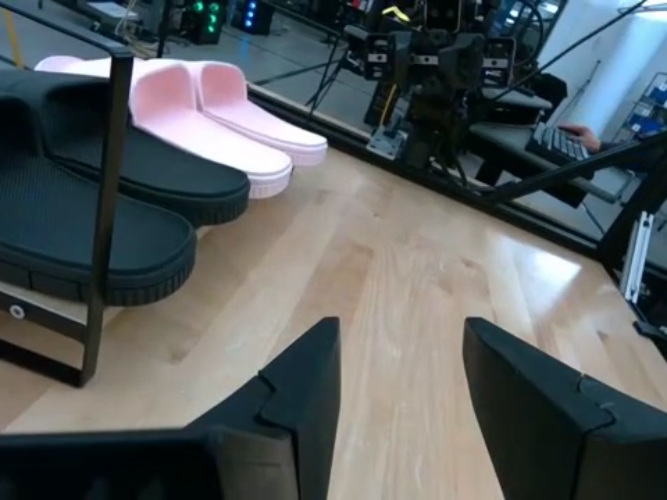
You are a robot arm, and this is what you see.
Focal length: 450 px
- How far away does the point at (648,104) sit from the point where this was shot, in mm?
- Roughly 3349 mm from the viewpoint.
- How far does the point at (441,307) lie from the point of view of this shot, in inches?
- 16.6 in, roughly.
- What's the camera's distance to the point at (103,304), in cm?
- Close to 23.1 cm.
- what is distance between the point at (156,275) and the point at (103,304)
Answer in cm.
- It comes to 2.8 cm.
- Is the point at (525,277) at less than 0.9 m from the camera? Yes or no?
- Yes
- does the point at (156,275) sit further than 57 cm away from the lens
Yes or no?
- No
